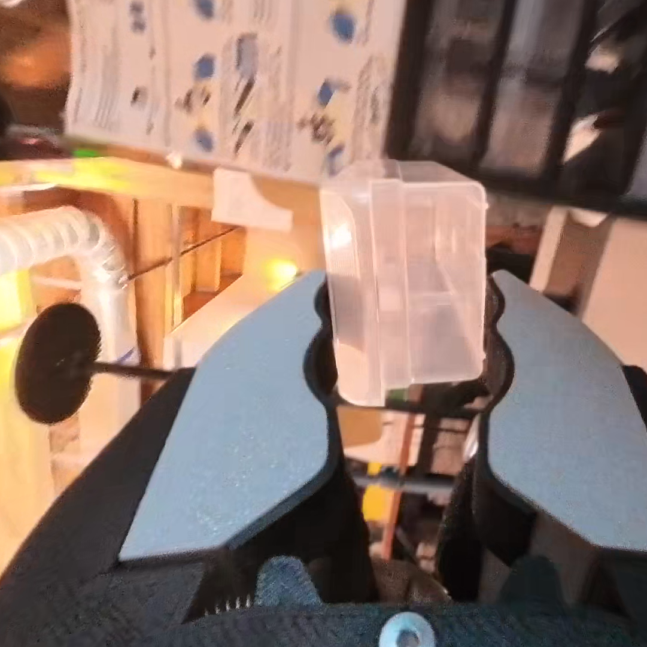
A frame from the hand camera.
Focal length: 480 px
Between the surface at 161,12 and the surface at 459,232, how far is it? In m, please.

approximately 0.563 meters

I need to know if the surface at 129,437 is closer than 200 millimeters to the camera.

yes

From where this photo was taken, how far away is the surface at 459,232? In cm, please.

approximately 10.7 centimeters

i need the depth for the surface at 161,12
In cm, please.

approximately 54.0 centimeters

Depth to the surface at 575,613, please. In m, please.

approximately 0.048 meters

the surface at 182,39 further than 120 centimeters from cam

no

